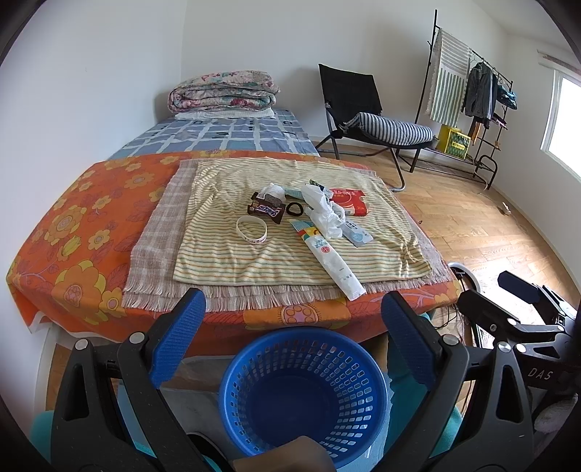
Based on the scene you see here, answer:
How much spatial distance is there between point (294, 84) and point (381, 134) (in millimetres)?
1055

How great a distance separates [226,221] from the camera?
0.438 meters

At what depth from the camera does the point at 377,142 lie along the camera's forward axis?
1.092 meters

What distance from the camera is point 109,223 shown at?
401 millimetres

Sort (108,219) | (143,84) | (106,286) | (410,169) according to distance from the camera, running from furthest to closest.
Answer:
(410,169)
(143,84)
(108,219)
(106,286)

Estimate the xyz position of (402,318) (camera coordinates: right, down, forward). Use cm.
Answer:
(5.2, 4.1, 8.9)

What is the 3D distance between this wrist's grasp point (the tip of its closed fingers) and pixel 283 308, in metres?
0.204

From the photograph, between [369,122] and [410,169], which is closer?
[369,122]

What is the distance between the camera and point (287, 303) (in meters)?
0.323

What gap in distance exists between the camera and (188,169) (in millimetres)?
600

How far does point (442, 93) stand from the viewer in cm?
139.4

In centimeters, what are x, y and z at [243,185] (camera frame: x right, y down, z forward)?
(-12.1, -10.9, 54.7)

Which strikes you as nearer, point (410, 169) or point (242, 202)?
point (242, 202)

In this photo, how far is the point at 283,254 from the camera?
0.389 m

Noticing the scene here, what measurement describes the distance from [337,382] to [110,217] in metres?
0.650

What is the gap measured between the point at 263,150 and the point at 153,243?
0.622 meters

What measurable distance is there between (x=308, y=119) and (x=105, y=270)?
1969mm

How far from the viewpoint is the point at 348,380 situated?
0.355 meters

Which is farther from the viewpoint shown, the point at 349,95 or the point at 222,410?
the point at 349,95

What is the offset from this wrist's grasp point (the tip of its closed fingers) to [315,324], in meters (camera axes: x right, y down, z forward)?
(0.036, 0.109, 0.187)

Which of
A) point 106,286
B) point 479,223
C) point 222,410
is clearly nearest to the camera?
point 222,410

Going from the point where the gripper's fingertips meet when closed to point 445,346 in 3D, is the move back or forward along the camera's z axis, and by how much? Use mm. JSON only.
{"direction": "back", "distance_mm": 66}

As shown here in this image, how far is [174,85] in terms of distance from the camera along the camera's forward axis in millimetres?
1380

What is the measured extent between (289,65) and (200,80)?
0.844 meters

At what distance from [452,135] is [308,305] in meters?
2.260

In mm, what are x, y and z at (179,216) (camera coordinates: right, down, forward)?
(-236, -26, 433)

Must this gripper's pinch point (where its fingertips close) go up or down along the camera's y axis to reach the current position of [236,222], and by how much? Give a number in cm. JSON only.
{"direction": "up", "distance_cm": 4.8}
